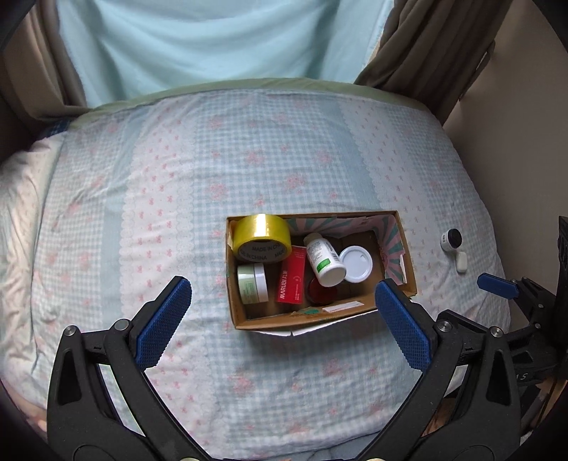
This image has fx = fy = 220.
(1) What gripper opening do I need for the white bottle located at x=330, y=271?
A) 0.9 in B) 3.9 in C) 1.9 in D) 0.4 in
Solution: C)
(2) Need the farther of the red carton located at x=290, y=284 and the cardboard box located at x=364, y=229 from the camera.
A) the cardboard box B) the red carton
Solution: A)
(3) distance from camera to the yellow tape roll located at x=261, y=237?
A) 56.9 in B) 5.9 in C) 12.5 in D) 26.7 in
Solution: C)
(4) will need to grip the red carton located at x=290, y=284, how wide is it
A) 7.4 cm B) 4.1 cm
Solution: B)
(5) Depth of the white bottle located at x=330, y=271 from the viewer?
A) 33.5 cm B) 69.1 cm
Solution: A)
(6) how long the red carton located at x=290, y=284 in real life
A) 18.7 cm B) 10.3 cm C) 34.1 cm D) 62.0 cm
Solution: B)
